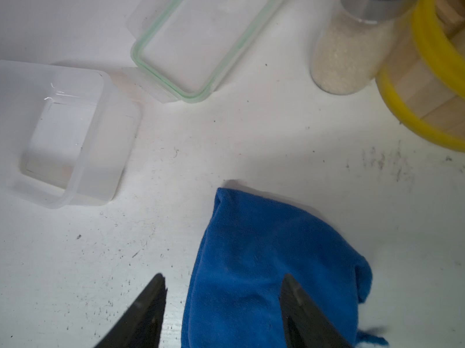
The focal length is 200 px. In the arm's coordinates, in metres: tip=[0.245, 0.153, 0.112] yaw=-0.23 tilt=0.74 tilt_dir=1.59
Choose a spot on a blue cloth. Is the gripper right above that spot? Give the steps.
Blue cloth: at (265, 239)
Going straight down, the gripper lands at: (242, 256)
Gap right in the image ≈ 0.022 m
Gap up in the image ≈ 0.013 m
Image right, in the arm's axes = (cos(yaw), sin(yaw)) = (cos(-0.23), sin(-0.23)) = (0.974, -0.228)
Image up, in the arm's axes = (-sin(yaw), cos(yaw)) = (0.228, 0.974)
Move = gap right × image right + gap up × image up = 0.022 × (0.974, -0.228) + 0.013 × (0.228, 0.974) = (0.024, 0.008) m
New position = tip + move = (0.245, 0.153) + (0.024, 0.008) = (0.269, 0.161) m
Length of the move = √(0.024² + 0.008²) = 0.025 m
Lined up (within 0.02 m)? 0.025 ≥ 0.02, so no
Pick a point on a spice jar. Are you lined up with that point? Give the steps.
Spice jar: at (358, 39)
Going straight down, the gripper lands at: (242, 256)
Gap right in the image ≈ 0.103 m
Gap up in the image ≈ 0.166 m
Image right, in the arm's axes = (cos(yaw), sin(yaw)) = (cos(-0.23), sin(-0.23)) = (0.974, -0.228)
Image up, in the arm's axes = (-sin(yaw), cos(yaw)) = (0.228, 0.974)
Move = gap right × image right + gap up × image up = 0.103 × (0.974, -0.228) + 0.166 × (0.228, 0.974) = (0.138, 0.138) m
New position = tip + move = (0.245, 0.153) + (0.138, 0.138) = (0.383, 0.291) m
Length of the move = √(0.138² + 0.138²) = 0.195 m
Lined up (within 0.02 m)? 0.195 ≥ 0.02, so no
